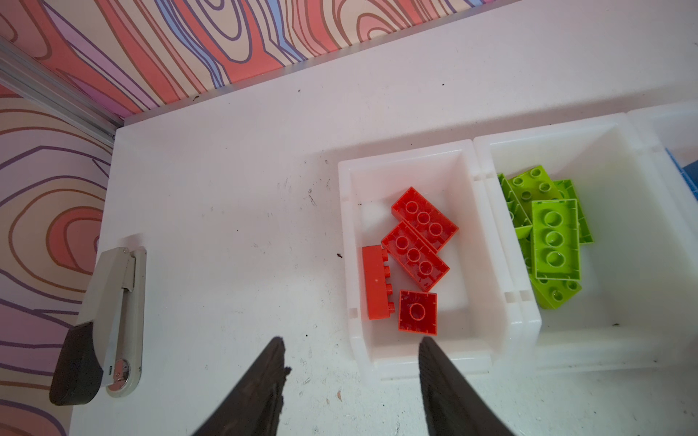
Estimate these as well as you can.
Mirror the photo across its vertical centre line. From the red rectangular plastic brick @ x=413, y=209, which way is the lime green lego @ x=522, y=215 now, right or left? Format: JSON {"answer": "left"}
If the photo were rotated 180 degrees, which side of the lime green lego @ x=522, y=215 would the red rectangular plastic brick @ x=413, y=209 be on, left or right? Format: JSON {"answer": "right"}
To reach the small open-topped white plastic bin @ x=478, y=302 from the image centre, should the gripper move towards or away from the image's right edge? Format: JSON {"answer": "towards"}
